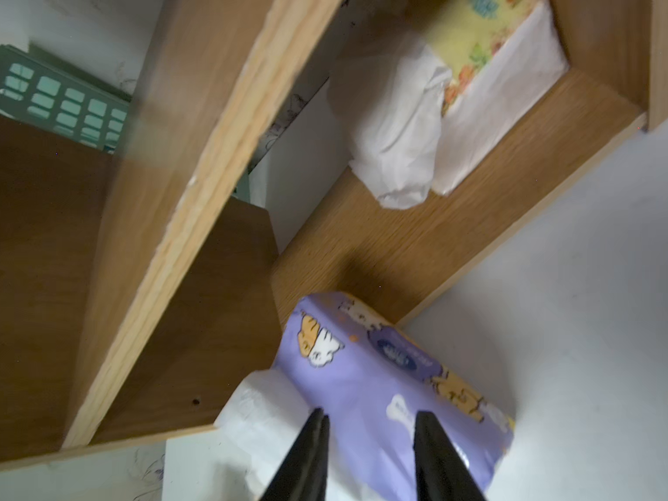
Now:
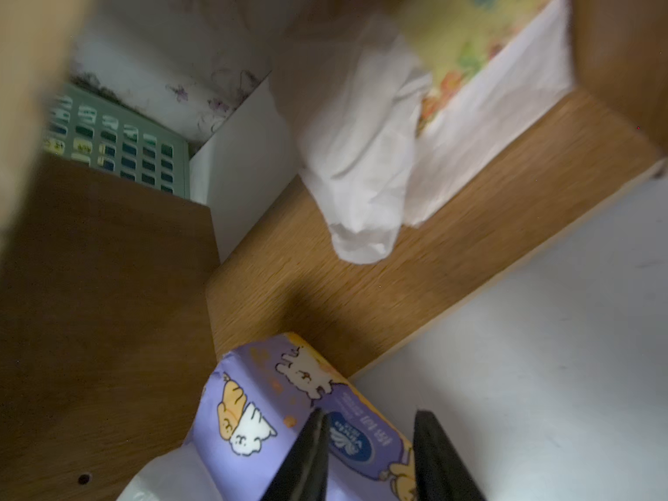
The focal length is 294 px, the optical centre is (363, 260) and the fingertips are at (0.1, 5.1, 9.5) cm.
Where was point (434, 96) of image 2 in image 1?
[454, 85]
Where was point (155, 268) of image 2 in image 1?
[231, 257]
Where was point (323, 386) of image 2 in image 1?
[375, 324]
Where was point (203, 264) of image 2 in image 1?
[266, 255]
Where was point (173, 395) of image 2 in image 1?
[251, 351]
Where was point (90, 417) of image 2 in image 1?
[196, 361]
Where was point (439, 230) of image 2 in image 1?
[465, 195]
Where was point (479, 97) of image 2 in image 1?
[488, 81]
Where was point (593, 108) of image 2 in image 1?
[585, 83]
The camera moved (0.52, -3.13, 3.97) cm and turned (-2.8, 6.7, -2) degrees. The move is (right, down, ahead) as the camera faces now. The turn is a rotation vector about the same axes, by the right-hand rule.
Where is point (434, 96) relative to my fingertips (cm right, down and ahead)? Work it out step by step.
In image 1: (454, 85)
Lens distortion: small, but non-square pixels can throw off triangulation
Depth ≈ 12.1 cm
Right of the camera ≈ 2.9 cm
Down from the camera ≈ -6.3 cm
From the fingertips = (right, down, depth) − fingertips = (2.9, -6.3, 12.1) − (0.1, 5.1, 9.5) = (2.8, -11.4, 2.6) cm
Between the fingers? no
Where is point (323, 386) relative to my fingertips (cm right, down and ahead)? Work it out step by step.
In image 1: (375, 324)
Lens distortion: small
Without the rotation = (375, 324) rotated by (2.8, -6.7, 2) degrees = (339, 309)
Disparity in y = 309 − 386 = -77 px
Pixels from centre = 309 − 260 = 49 px
Depth = (focal length × move down − pixels from centre × move ahead) ÷ disparity = (294 × (-3.13) − 49 × 3.97) ÷ (-77) = (-920.22 − 194.53) ÷ (-77) = -1114.75 ÷ (-77) = 14.5 cm
Right of the camera ≈ -2.0 cm
Down from the camera ≈ 5.8 cm
From the fingertips = (right, down, depth) − fingertips = (-2.0, 5.8, 14.5) − (0.1, 5.1, 9.5) = (-2.1, 0.7, 5.0) cm
Between the fingers? no
